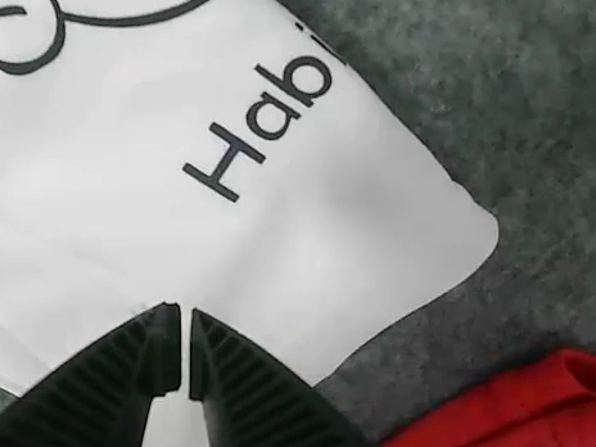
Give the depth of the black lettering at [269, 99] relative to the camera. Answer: Approx. 16.1 cm.
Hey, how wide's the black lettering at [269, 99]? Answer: Approx. 1.2 cm.
